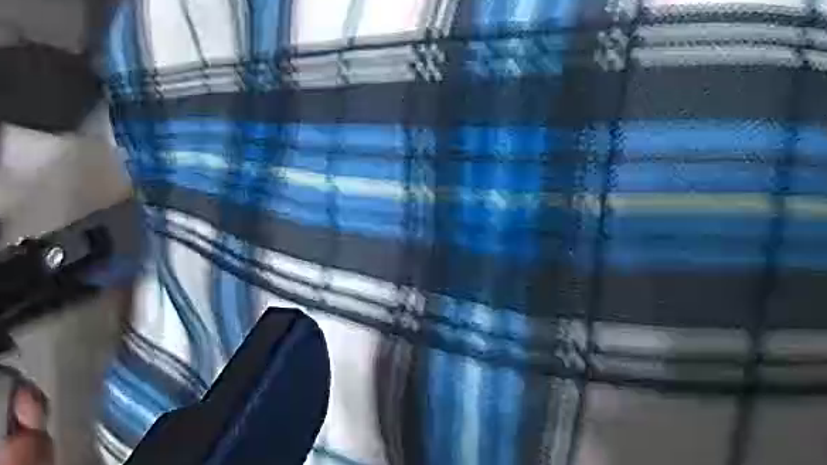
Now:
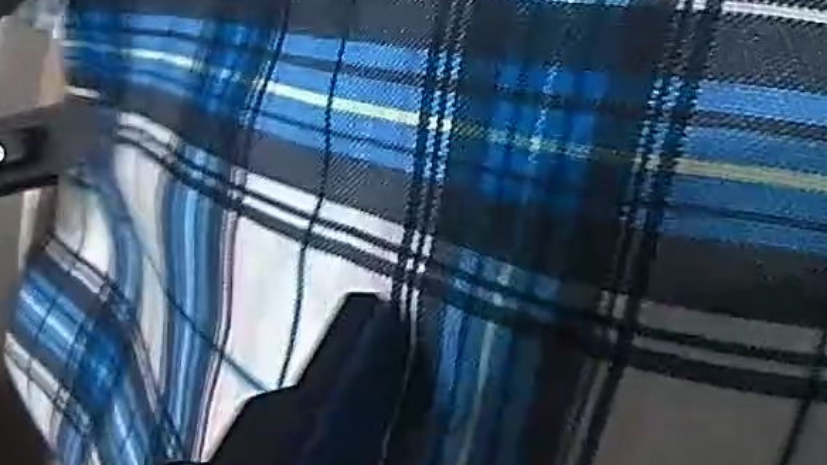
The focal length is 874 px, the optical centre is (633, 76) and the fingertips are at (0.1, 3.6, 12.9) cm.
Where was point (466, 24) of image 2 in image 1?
[431, 99]
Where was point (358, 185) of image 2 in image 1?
[360, 253]
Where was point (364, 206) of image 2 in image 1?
[366, 271]
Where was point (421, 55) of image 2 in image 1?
[399, 132]
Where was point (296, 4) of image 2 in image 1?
[297, 98]
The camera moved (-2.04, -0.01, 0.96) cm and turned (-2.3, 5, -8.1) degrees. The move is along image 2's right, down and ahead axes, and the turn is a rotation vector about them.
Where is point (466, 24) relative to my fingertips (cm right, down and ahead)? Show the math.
In image 1: (431, 99)
Lens distortion: small
Corrected for the turn = (431, 99) rotated by (2.3, -5, 8.1) degrees = (350, 29)
Disparity in x = 350 - 466 = -116 px
Pixels from centre = 350 - 633 = -283 px
Depth = (focal length * move right - pixels from centre * move ahead) / disparity = (874 * (-2.04) - (-283) * 0.96) / (-116) = (-1782.96 - (-271.68)) / (-116) = -1511.28 / (-116) = 13.0 cm
Right of the camera = (x - centre x) * depth / focal length = (466 - 633) * 13.0 / 874 = -2.5 cm
Down from the camera = (y - centre y) * depth / focal length = (24 - 76) * 13.0 / 874 = -0.8 cm
Offset = (right, down, depth) - fingertips = (-2.5, -0.8, 13.0) - (0.1, 3.6, 12.9) = (-2.6, -4.4, 0.1) cm
Is that point where the fingertips would close? no
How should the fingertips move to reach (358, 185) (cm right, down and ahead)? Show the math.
In image 1: (360, 253)
Lens distortion: small
Corrected for the turn = (360, 253) rotated by (2.3, -5, 8.1) degrees = (255, 175)
Disparity in x = 255 - 358 = -103 px
Pixels from centre = 255 - 633 = -378 px
Depth = (focal length * move right - pixels from centre * move ahead) / disparity = (874 * (-2.04) - (-378) * 0.96) / (-103) = (-1782.96 - (-362.88)) / (-103) = -1420.08 / (-103) = 13.8 cm
Right of the camera: about -4.5 cm
Down from the camera: about 1.8 cm
Offset = (right, down, depth) - fingertips = (-4.5, 1.8, 13.8) - (0.1, 3.6, 12.9) = (-4.6, -1.8, 0.9) cm
Is that point where the fingertips would close? maybe
